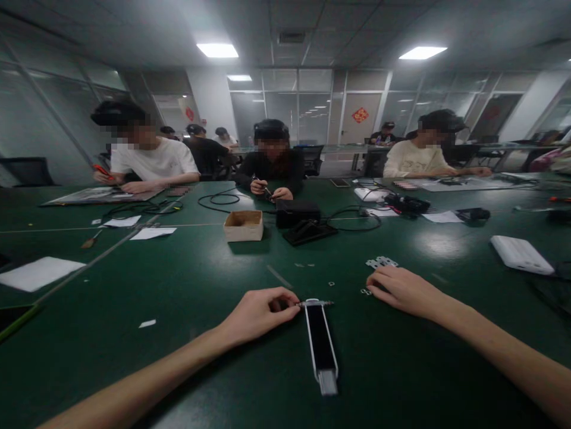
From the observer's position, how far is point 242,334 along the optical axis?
0.820ft

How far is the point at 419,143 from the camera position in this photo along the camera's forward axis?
47.00 inches

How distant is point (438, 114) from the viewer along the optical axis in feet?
3.627

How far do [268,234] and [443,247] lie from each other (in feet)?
1.603

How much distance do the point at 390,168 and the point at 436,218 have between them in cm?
79.8

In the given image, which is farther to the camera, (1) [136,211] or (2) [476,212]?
(1) [136,211]

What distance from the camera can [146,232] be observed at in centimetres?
61.5

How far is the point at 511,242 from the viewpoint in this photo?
1.449 feet

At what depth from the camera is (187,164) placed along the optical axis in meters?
1.198

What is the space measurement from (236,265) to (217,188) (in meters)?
0.706

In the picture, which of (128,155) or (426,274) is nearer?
(426,274)

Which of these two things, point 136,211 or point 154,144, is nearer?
point 136,211

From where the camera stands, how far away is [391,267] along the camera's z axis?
0.356 metres

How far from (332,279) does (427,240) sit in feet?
1.162

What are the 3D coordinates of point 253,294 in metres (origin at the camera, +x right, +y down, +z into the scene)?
(-0.050, 0.167, 0.297)

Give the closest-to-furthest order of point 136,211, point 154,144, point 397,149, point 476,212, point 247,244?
point 247,244 < point 476,212 < point 136,211 < point 154,144 < point 397,149

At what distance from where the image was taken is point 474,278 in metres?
0.369

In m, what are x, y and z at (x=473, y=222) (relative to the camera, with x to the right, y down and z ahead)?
(0.636, 0.038, 0.606)

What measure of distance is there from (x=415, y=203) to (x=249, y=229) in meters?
0.649

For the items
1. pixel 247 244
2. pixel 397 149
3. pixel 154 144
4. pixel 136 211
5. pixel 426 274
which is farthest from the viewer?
pixel 397 149

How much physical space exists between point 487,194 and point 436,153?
2.203 feet

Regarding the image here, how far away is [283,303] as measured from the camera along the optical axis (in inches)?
12.66

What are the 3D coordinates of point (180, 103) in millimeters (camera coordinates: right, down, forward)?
(-2847, -3972, 5357)
